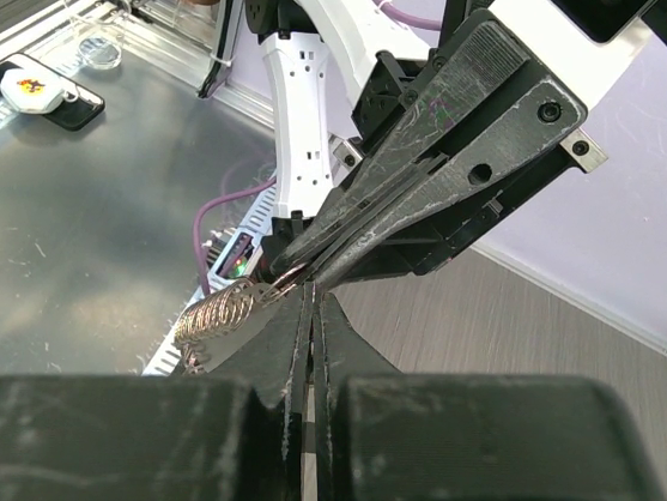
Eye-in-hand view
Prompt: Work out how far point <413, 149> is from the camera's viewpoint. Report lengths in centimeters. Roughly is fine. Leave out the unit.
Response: 18

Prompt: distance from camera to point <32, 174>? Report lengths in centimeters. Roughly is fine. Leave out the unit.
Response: 58

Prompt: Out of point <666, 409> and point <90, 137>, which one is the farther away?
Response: point <666, 409>

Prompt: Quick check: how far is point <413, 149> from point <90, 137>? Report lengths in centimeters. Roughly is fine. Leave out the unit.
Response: 61

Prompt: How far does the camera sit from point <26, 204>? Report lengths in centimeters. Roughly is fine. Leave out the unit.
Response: 56

